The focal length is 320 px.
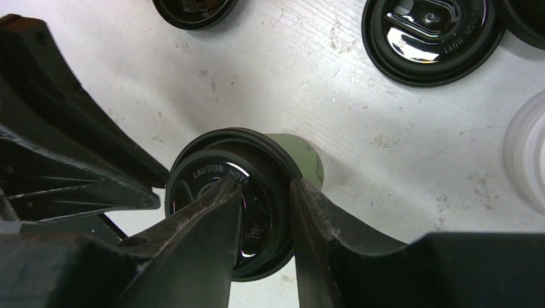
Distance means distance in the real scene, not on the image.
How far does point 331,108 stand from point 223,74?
0.11 metres

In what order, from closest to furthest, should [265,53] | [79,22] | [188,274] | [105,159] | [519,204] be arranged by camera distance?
1. [188,274]
2. [105,159]
3. [519,204]
4. [265,53]
5. [79,22]

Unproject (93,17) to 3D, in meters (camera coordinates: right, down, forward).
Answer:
(-0.198, -0.152, 0.343)

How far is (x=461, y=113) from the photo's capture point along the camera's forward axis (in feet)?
0.75

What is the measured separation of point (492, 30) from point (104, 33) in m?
0.36

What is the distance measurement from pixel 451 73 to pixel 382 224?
12.6 centimetres

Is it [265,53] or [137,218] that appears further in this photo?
[137,218]

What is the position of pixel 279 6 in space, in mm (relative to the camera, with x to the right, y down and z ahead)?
(6, -124, 264)

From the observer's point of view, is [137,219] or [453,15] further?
[137,219]

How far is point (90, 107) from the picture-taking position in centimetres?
18.9

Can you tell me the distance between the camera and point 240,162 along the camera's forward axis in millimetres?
159

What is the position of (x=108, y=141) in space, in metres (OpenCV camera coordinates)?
(-0.101, -0.008, 0.193)

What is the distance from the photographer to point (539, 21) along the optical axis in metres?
0.17

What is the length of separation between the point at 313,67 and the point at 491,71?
12.7 centimetres

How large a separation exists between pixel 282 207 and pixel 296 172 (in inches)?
0.81

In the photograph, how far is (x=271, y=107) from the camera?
0.28 metres

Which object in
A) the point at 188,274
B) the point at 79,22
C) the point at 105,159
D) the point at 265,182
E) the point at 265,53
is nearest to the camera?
the point at 188,274

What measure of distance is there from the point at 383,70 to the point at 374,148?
0.06m

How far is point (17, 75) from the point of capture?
0.543 ft

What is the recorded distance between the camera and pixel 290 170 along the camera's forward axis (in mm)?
165

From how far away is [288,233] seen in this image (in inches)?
6.40

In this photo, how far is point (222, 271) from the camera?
0.350 feet

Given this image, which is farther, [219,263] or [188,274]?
[219,263]
